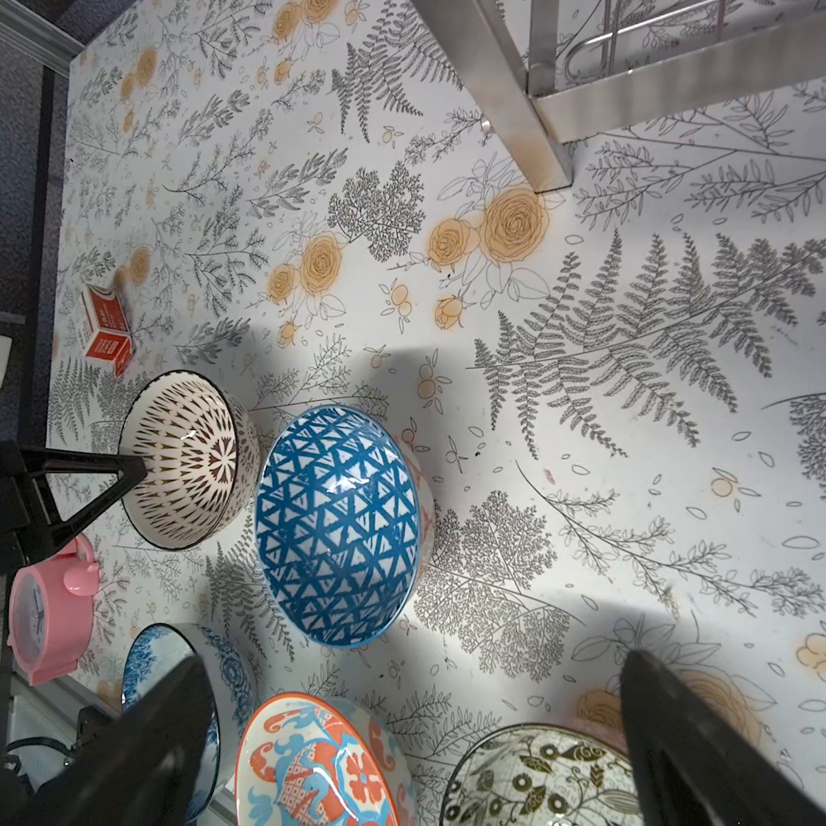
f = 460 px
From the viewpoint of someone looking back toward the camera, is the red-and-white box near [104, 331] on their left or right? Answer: right
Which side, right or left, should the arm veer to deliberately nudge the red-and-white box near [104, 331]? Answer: left
